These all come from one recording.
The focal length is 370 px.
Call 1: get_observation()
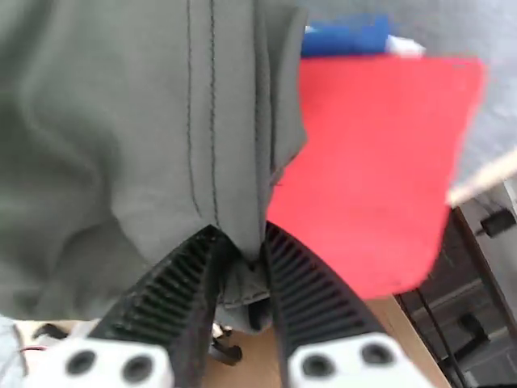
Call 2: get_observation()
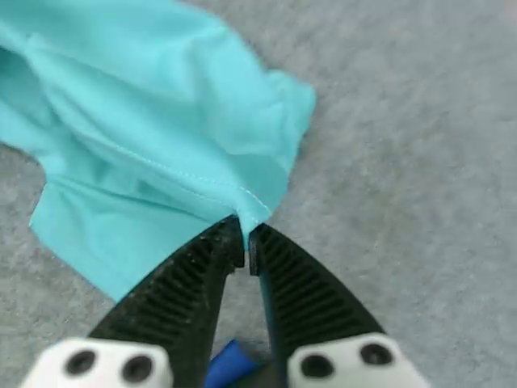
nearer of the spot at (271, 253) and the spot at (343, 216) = The spot at (271, 253).
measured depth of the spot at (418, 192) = 0.35 m.
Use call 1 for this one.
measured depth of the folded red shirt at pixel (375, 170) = 0.21 m.
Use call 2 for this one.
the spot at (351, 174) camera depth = 0.32 m.
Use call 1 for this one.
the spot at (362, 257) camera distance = 0.23 m.
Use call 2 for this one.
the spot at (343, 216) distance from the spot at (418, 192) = 0.08 m.
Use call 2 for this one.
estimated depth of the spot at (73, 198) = 0.26 m.
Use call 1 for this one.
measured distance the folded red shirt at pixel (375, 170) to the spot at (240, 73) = 0.12 m.
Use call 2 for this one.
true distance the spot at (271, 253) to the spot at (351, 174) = 0.22 m.
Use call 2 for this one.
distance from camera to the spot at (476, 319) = 0.38 m.
